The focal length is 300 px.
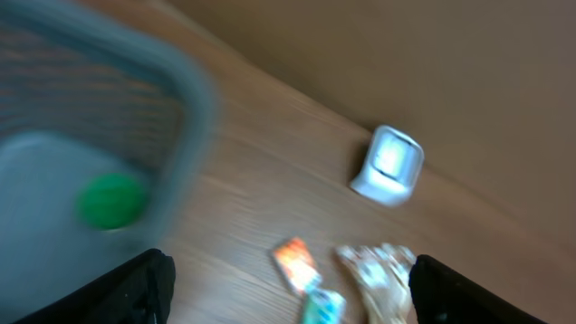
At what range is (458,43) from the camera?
43.3 cm

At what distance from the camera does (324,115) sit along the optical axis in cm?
63.8

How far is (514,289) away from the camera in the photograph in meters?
0.638

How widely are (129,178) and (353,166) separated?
41.3cm

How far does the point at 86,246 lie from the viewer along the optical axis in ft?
1.284

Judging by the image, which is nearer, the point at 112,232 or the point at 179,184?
the point at 179,184

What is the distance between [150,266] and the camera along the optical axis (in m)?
0.085

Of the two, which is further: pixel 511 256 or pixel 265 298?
pixel 511 256

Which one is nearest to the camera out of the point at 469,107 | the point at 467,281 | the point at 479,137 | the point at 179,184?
the point at 467,281

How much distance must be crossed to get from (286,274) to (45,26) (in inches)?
16.55

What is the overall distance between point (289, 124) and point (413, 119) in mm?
252

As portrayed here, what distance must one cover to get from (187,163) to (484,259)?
0.696m

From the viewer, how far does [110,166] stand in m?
0.434

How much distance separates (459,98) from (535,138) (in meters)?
0.157

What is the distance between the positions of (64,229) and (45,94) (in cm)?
17.8

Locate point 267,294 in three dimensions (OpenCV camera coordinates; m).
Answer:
(-0.033, 0.214, 0.474)

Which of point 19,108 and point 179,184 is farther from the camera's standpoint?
point 19,108

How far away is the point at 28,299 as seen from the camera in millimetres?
355

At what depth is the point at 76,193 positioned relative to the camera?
0.409 metres

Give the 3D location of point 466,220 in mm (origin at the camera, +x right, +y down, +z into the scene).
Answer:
(407, 133, 662)

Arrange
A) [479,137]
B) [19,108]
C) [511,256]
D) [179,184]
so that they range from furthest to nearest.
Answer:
[511,256]
[479,137]
[19,108]
[179,184]

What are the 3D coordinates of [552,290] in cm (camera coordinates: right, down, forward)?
(61.3, 29.9, 67.1)

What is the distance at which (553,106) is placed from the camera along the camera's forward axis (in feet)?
1.489
